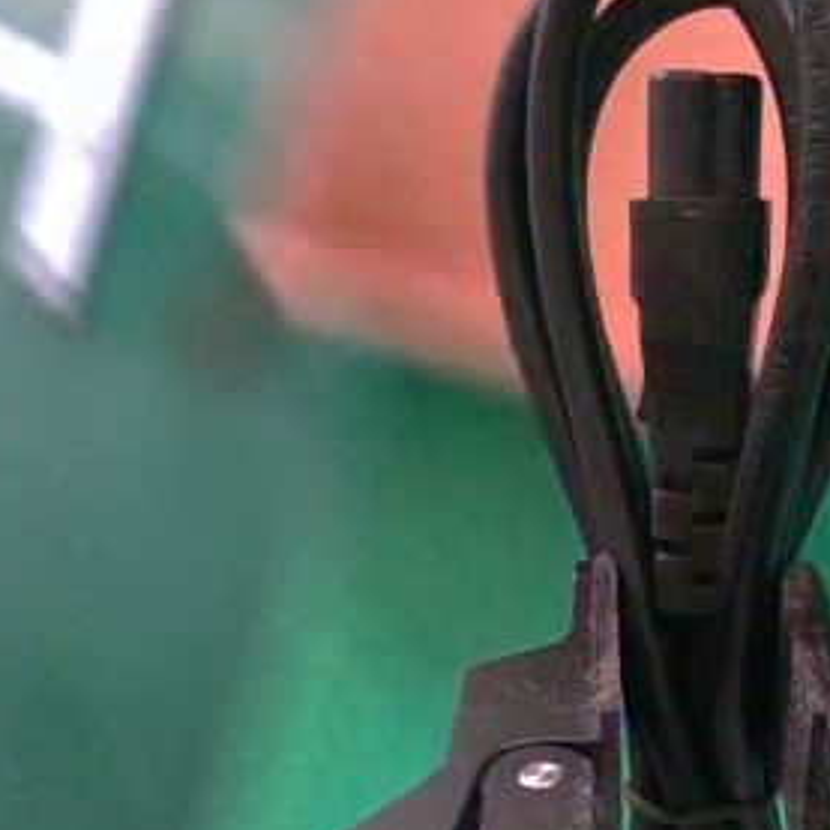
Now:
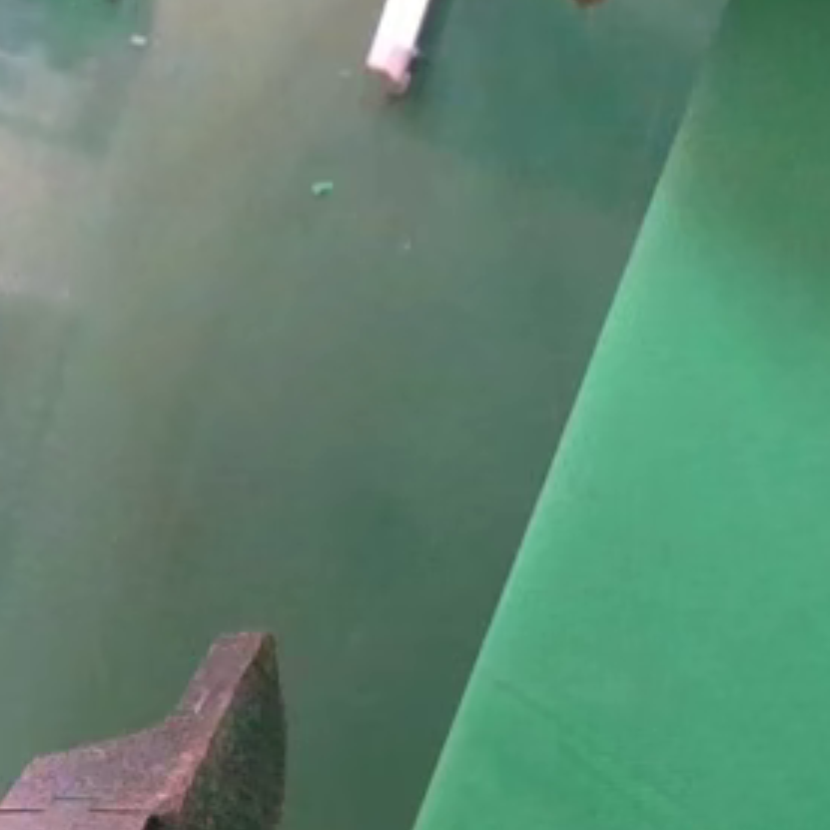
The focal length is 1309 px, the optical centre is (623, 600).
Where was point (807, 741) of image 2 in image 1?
out of view
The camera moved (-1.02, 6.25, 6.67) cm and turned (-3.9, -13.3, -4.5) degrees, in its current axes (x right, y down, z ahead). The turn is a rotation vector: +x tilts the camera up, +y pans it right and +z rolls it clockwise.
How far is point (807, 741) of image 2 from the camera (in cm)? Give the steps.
Match in image 1: out of view, so can't triangulate
Depth by eye ≈ 31.3 cm
